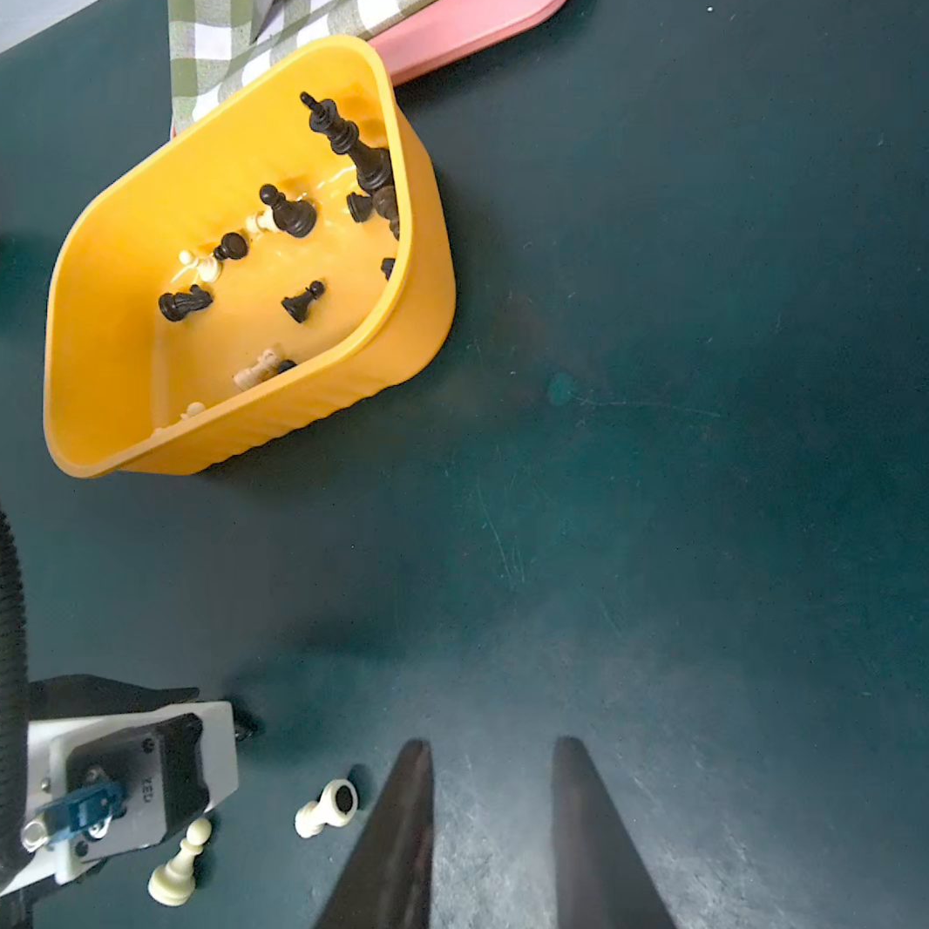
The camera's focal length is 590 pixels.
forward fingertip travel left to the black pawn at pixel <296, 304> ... 273 mm
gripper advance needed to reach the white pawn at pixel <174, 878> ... 108 mm
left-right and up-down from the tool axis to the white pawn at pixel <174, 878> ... 151 mm left, 224 mm down
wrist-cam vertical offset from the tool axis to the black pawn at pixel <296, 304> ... 5 mm up
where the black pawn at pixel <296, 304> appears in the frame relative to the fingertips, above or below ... above
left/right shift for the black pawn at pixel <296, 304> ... 104 mm left
